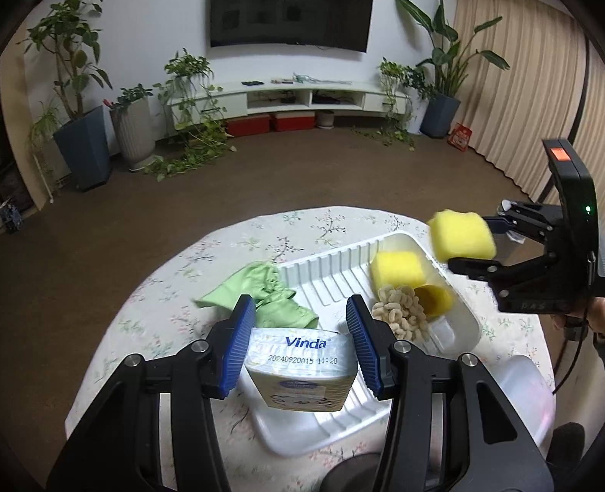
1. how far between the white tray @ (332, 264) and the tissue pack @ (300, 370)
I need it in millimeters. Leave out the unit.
215
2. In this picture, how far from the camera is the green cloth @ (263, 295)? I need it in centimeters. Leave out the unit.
21.9
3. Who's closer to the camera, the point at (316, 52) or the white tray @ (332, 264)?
white tray @ (332, 264)
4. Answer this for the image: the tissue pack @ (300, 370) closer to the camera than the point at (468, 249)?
yes
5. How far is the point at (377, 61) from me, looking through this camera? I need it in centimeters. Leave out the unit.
164.7
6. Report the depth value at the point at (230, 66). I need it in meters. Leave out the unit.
1.324
